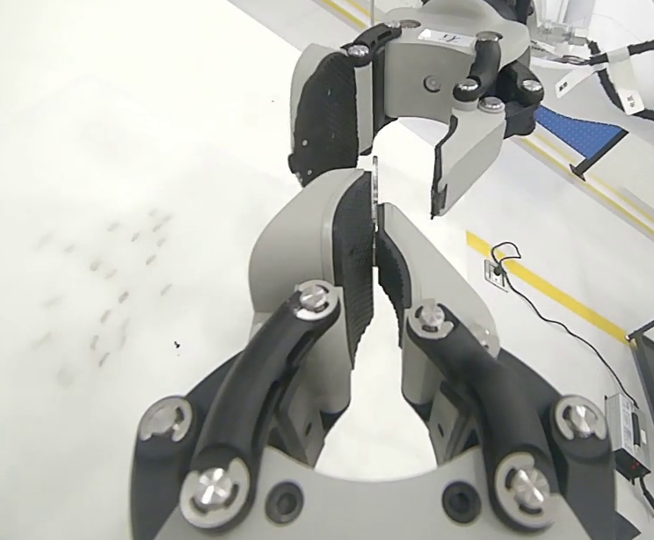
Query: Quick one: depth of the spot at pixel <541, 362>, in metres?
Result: It's about 1.559 metres away.
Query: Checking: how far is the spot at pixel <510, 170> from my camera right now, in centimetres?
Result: Close to 248.0 centimetres.
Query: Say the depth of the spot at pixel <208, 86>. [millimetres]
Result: It's about 402 millimetres away.
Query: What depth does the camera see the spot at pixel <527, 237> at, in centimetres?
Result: Roughly 206.2 centimetres.
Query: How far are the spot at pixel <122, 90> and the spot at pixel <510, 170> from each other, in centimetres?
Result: My estimate is 255.4 centimetres.
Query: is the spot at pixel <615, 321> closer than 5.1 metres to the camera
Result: yes
